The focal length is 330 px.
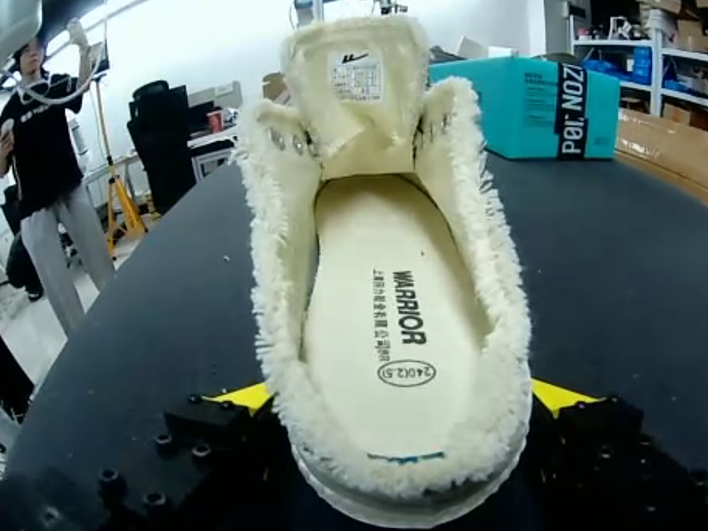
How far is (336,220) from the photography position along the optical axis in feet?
0.47

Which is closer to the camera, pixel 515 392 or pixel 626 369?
pixel 515 392

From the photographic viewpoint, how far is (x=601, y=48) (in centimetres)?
197.0

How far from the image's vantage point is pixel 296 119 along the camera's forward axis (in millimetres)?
138

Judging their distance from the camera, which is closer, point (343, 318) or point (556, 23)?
point (343, 318)

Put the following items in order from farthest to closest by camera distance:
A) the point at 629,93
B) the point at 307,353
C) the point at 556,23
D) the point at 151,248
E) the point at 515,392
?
1. the point at 556,23
2. the point at 629,93
3. the point at 151,248
4. the point at 307,353
5. the point at 515,392

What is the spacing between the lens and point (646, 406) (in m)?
0.08

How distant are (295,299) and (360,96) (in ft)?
0.33

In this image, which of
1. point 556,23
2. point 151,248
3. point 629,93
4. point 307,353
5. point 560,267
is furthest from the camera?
point 556,23

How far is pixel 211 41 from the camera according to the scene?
255.2 cm

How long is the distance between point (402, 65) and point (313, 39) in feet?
0.15

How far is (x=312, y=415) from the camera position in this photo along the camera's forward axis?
64mm

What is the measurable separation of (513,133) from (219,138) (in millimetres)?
1296

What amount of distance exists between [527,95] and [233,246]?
1.287 ft

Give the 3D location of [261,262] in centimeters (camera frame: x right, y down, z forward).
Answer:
(-2.7, -0.1, 9.0)

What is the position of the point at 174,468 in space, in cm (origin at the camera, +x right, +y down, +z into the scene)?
(-4.1, 4.4, 5.4)

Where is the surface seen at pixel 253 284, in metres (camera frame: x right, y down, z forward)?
(-0.064, 0.012, 0.200)

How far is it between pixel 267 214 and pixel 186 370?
9.8 centimetres

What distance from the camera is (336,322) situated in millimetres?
100

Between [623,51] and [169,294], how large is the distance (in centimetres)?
350.1

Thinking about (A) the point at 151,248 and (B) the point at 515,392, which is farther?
(A) the point at 151,248

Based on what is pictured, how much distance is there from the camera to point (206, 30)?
248.0 centimetres

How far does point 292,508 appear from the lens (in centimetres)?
7.8
